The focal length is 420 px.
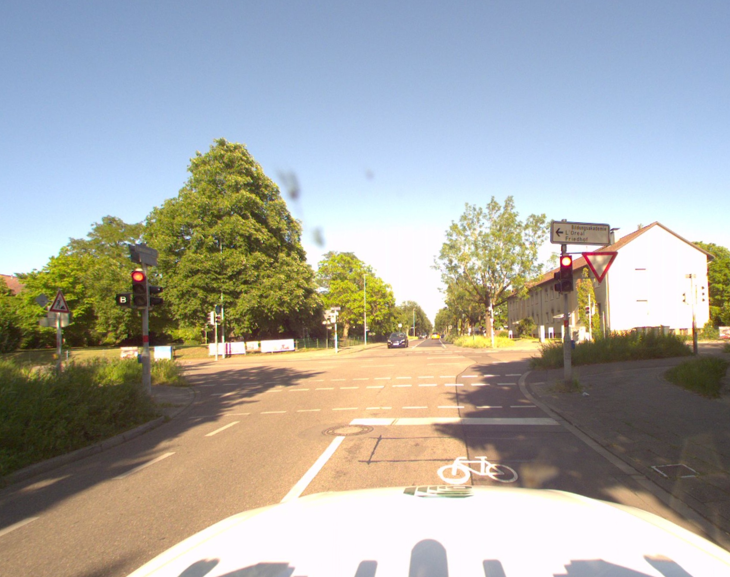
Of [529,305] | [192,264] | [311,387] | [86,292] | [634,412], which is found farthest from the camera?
[529,305]

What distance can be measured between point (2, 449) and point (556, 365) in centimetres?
1286

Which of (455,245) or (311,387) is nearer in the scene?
(311,387)

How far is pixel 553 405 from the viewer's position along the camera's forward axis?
7.38 m

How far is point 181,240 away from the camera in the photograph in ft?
107

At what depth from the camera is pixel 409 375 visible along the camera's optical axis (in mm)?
13324

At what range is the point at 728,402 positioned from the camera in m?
6.19

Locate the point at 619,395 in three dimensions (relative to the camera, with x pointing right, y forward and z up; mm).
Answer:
(5059, 7493, -2080)

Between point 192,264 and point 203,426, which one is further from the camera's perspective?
point 192,264

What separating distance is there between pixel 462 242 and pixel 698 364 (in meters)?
31.6

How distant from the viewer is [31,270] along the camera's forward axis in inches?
1434

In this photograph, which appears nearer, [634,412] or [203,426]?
[634,412]

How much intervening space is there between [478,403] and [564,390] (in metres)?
2.22

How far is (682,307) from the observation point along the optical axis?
32.8 metres

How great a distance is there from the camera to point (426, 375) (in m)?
13.5

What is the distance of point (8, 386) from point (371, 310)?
46.6 metres

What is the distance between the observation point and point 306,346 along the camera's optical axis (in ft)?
119

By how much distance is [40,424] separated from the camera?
20.4 ft

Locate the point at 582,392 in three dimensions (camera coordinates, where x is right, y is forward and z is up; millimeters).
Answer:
(4711, 8304, -2198)

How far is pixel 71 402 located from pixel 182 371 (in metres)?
8.81

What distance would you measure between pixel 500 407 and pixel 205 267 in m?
27.3

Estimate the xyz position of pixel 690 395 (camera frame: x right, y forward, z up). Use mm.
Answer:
(6112, 6886, -1959)

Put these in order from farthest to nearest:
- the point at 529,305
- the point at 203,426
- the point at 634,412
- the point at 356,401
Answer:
the point at 529,305, the point at 356,401, the point at 203,426, the point at 634,412
